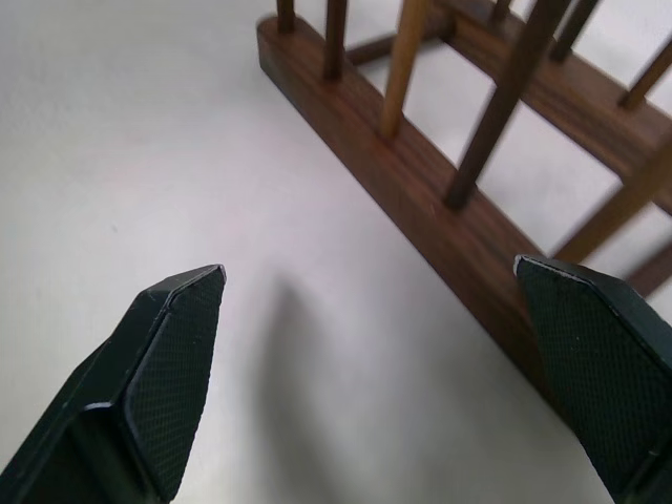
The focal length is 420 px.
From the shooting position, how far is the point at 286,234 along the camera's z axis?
5.90 inches

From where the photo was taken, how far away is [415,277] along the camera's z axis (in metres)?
0.144

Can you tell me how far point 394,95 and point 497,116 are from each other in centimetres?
4.2

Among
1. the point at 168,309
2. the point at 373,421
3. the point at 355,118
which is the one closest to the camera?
the point at 168,309

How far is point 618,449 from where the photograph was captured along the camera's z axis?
6.5 cm

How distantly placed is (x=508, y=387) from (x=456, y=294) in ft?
0.109

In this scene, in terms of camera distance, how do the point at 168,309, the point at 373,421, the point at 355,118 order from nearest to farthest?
1. the point at 168,309
2. the point at 373,421
3. the point at 355,118

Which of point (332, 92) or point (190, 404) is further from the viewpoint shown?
point (332, 92)

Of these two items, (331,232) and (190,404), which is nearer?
(190,404)

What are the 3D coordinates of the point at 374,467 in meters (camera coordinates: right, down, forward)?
(0.012, 0.058, 0.110)

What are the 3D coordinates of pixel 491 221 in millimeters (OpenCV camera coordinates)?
(54, -10, 138)

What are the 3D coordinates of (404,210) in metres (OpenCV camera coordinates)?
(0.026, -0.014, 0.147)

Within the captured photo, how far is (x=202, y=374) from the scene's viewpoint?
83 mm

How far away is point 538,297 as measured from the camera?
0.300ft

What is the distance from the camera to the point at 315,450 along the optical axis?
4.41 inches

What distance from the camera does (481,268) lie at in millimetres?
128

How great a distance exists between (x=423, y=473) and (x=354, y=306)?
0.052m

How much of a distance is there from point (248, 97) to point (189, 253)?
0.087 metres

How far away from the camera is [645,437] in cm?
6.0

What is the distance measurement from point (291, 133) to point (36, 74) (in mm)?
122

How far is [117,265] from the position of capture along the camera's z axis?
13.8 cm

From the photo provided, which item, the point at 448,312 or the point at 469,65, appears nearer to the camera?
the point at 448,312

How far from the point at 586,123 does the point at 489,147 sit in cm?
10.0
